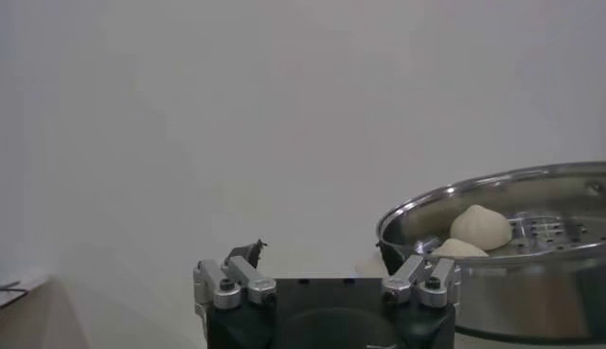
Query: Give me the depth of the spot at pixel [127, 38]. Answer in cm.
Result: Looks like 57.3 centimetres.
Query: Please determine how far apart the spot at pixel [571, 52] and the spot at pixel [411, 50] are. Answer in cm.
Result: Around 34.8 centimetres.
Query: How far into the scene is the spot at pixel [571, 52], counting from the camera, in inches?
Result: It's 25.2 inches away.
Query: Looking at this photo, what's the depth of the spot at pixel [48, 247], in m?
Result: The depth is 0.619 metres.
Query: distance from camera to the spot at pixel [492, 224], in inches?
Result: 16.0 inches or so.
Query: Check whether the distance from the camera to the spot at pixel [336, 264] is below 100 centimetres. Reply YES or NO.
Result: YES
